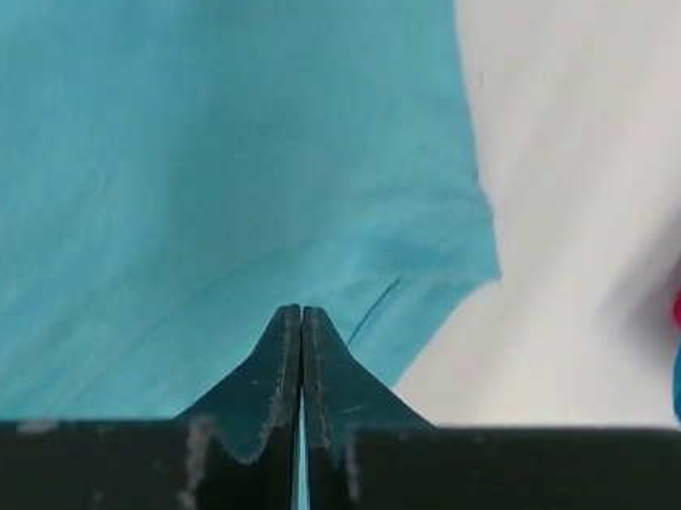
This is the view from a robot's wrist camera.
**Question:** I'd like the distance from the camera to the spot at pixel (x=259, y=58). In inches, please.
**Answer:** 5.9 in.

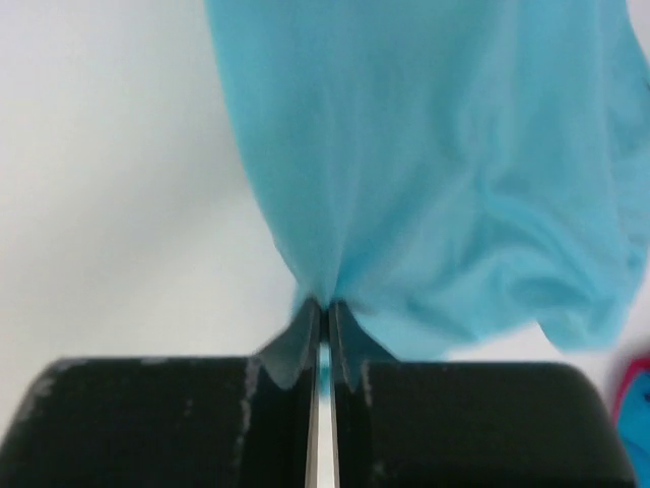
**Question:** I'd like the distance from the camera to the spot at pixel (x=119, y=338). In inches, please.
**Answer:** 8.9 in.

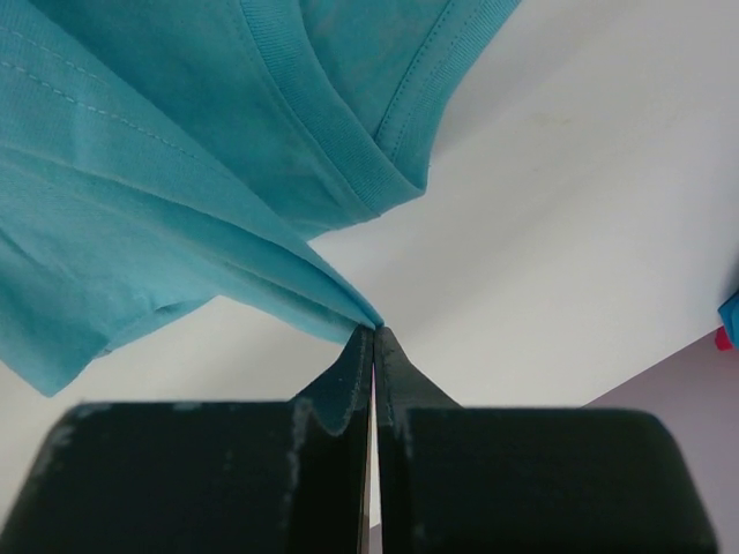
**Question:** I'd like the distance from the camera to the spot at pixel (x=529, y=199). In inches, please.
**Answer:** 8.4 in.

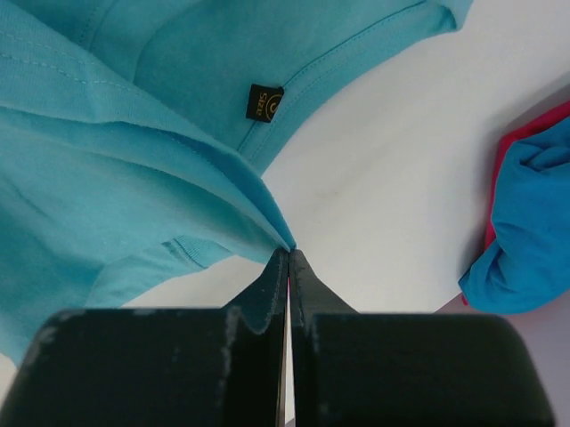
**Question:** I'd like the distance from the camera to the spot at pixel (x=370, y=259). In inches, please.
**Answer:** 11.3 in.

